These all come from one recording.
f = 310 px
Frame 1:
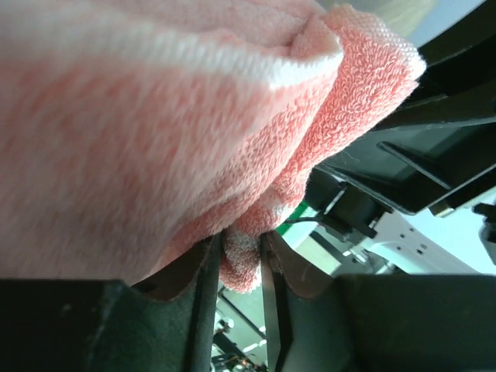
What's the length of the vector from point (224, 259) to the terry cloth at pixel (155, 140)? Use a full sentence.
Measured point to point, point (224, 259) and the terry cloth at pixel (155, 140) are 7.5cm apart.
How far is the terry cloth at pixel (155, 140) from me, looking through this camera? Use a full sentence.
The camera sees the terry cloth at pixel (155, 140) at a depth of 8.6cm.
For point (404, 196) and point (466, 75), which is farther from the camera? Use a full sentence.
In this photo, of point (404, 196) and point (466, 75), the more distant one is point (404, 196).
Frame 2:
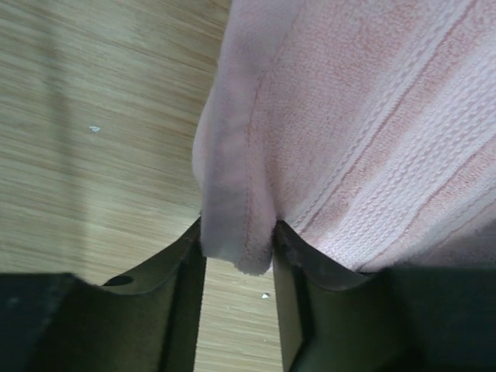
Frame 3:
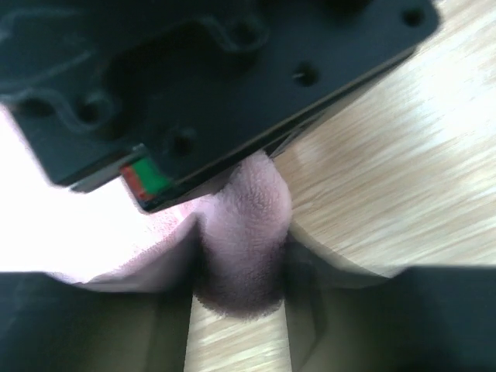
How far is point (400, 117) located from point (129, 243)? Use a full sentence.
The vector from point (400, 117) to point (129, 243) has a length of 16.6cm.
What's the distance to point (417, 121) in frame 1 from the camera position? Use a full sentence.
Seen from the camera, point (417, 121) in frame 1 lies at a depth of 12.5cm.
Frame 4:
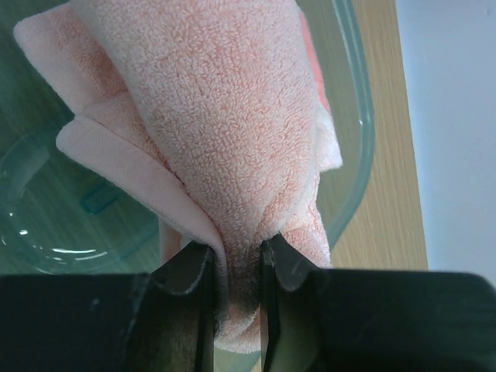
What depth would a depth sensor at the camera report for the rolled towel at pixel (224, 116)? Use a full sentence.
The rolled towel at pixel (224, 116) has a depth from the camera of 9.2cm.
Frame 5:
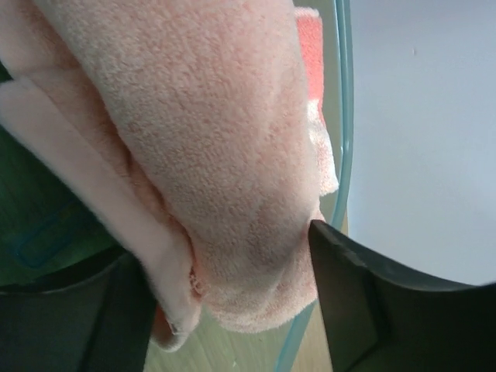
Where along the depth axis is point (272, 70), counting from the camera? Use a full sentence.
The camera is separated from point (272, 70) by 10.2cm.
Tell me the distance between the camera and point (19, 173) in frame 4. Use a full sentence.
From the look of it, point (19, 173) in frame 4 is 16.6cm from the camera.
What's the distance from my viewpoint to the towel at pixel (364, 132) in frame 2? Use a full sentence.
From where the picture was taken, the towel at pixel (364, 132) in frame 2 is about 11.5cm away.
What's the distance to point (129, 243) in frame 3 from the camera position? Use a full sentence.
Point (129, 243) in frame 3 appears at a camera distance of 18.9cm.
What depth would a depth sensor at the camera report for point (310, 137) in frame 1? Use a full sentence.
Point (310, 137) in frame 1 lies at roughly 11.7cm from the camera.
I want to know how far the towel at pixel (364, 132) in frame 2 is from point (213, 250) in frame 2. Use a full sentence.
The distance of the towel at pixel (364, 132) in frame 2 from point (213, 250) in frame 2 is about 7.7cm.
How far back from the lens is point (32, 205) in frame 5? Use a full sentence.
The distance between the lens and point (32, 205) in frame 5 is 12.1cm.
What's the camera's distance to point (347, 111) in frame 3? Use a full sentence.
From the lens, point (347, 111) in frame 3 is about 14.3cm away.
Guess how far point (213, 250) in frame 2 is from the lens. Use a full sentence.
The distance between the lens and point (213, 250) in frame 2 is 12.8cm.
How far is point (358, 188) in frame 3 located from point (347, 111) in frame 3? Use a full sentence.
The straight-line distance between point (358, 188) in frame 3 and point (347, 111) in frame 3 is 3.7cm.
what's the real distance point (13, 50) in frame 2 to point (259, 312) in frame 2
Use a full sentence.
Between point (13, 50) in frame 2 and point (259, 312) in frame 2, the distance is 18.9cm.
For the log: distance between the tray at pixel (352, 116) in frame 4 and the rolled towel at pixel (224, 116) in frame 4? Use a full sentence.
A straight line from the tray at pixel (352, 116) in frame 4 to the rolled towel at pixel (224, 116) in frame 4 would be 36.2cm long.
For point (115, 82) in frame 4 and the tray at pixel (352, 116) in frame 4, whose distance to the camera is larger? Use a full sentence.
Of point (115, 82) in frame 4 and the tray at pixel (352, 116) in frame 4, the one with the larger depth is the tray at pixel (352, 116) in frame 4.
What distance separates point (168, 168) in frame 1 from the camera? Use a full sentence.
Point (168, 168) in frame 1 appears at a camera distance of 9.4cm.
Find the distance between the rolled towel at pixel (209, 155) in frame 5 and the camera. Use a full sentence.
The distance between the lens and the rolled towel at pixel (209, 155) in frame 5 is 9.9cm.
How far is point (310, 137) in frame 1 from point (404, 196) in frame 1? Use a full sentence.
Point (310, 137) in frame 1 and point (404, 196) in frame 1 are 8.1cm apart.
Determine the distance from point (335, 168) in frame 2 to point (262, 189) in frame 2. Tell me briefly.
Straight-line distance, point (335, 168) in frame 2 to point (262, 189) in frame 2: 3.1cm.
